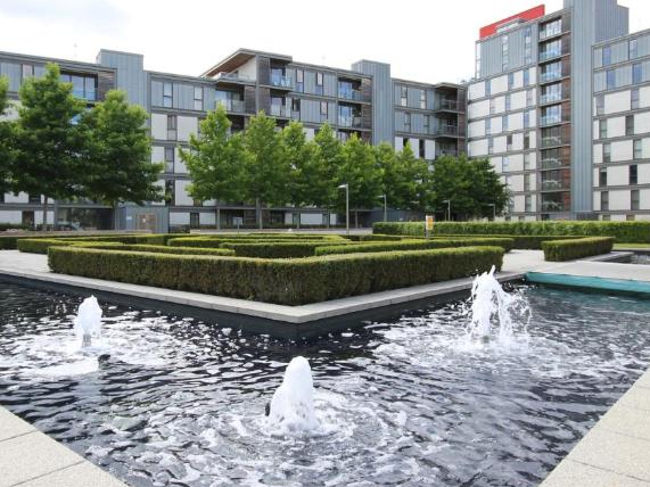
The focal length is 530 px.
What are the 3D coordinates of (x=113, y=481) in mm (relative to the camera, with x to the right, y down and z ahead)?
(-1451, 1629, 3480)

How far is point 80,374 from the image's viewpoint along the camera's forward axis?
21.2 feet

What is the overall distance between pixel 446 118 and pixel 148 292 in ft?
231

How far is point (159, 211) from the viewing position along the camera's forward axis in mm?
52755

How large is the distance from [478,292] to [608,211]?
57.2 m

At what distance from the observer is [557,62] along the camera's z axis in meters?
66.6

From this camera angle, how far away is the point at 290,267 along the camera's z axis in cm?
1076

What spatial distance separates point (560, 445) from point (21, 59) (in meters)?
54.6

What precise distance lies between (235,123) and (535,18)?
1574 inches

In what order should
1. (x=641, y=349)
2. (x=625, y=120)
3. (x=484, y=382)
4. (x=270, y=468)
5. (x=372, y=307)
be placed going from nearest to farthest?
1. (x=270, y=468)
2. (x=484, y=382)
3. (x=641, y=349)
4. (x=372, y=307)
5. (x=625, y=120)

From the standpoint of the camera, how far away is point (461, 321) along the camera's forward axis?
432 inches

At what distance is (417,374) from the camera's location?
7.14 meters

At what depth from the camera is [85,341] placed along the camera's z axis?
8.14m

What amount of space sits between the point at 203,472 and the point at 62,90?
38.4m

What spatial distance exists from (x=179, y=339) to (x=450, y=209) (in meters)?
59.7

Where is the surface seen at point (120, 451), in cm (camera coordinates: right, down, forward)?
(-179, 181, 444)

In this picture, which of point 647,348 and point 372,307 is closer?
point 647,348

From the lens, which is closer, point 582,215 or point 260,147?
point 260,147

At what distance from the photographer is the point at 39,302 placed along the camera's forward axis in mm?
12061

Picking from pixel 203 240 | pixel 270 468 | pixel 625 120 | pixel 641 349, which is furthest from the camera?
pixel 625 120

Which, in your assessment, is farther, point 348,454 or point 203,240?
point 203,240

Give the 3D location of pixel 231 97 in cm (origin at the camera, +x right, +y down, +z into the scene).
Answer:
(-1067, -1651, 5817)

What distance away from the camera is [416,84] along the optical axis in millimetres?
73656
